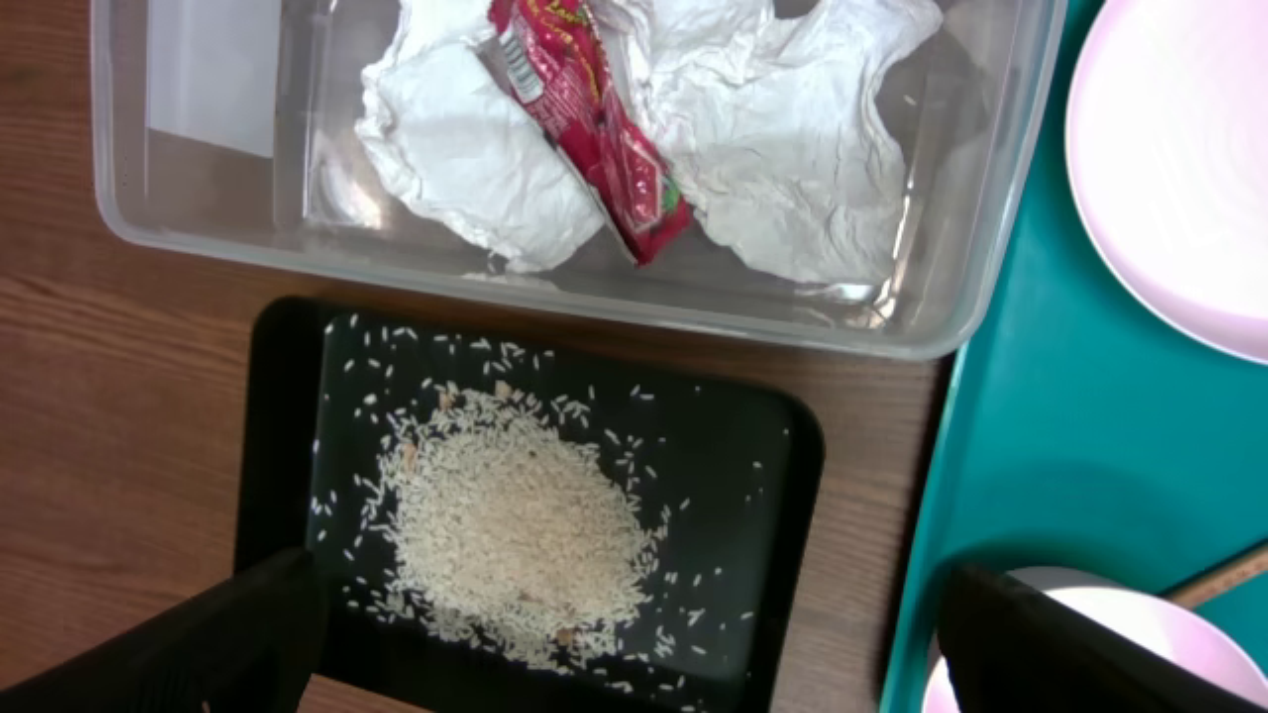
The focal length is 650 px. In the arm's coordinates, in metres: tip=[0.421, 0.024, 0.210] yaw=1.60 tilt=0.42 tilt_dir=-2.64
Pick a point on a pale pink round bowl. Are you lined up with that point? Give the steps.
Pale pink round bowl: at (1169, 90)
Spot straight below the gripper: (723, 396)
Gap right in the picture ~ 0.169 m
Gap up in the picture ~ 0.127 m
Picture right, in the arm's axes = (cos(yaw), sin(yaw)) = (cos(1.60), sin(1.60)) = (-0.029, 1.000)
Picture up, in the arm's axes = (-sin(yaw), cos(yaw)) = (-1.000, -0.029)
Move = gap right * picture right + gap up * picture up = 0.169 * (-0.029, 1.000) + 0.127 * (-1.000, -0.029) = (-0.132, 0.165) m
Goal = tip + move = (0.421, 0.024) + (-0.132, 0.165) = (0.289, 0.189) m
Length of the move = sqrt((-0.132)**2 + 0.165**2) = 0.211 m
Lined up (within 0.02 m)? 0.211 >= 0.02, so no
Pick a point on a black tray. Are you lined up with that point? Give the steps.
Black tray: at (734, 424)
Spot straight below the gripper: (723, 396)
Gap right in the picture ~ 0.005 m
Gap up in the picture ~ -0.013 m
Picture right, in the arm's axes = (cos(yaw), sin(yaw)) = (cos(1.60), sin(1.60)) = (-0.029, 1.000)
Picture up, in the arm's axes = (-sin(yaw), cos(yaw)) = (-1.000, -0.029)
Move = gap right * picture right + gap up * picture up = 0.005 * (-0.029, 1.000) + (-0.013) * (-1.000, -0.029) = (0.013, 0.005) m
Goal = tip + move = (0.421, 0.024) + (0.013, 0.005) = (0.434, 0.029) m
Length of the move = sqrt(0.013**2 + 0.005**2) = 0.014 m
Lined up (within 0.02 m)? 0.014 < 0.02, so yes
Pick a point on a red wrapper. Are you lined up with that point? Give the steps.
Red wrapper: at (557, 62)
Spot straight below the gripper: (723, 396)
Gap right in the picture ~ -0.071 m
Gap up in the picture ~ 0.142 m
Picture right, in the arm's axes = (cos(yaw), sin(yaw)) = (cos(1.60), sin(1.60)) = (-0.029, 1.000)
Picture up, in the arm's axes = (-sin(yaw), cos(yaw)) = (-1.000, -0.029)
Move = gap right * picture right + gap up * picture up = -0.071 * (-0.029, 1.000) + 0.142 * (-1.000, -0.029) = (-0.140, -0.075) m
Goal = tip + move = (0.421, 0.024) + (-0.140, -0.075) = (0.281, -0.051) m
Length of the move = sqrt((-0.140)**2 + (-0.075)**2) = 0.159 m
Lined up (within 0.02 m)? 0.159 >= 0.02, so no
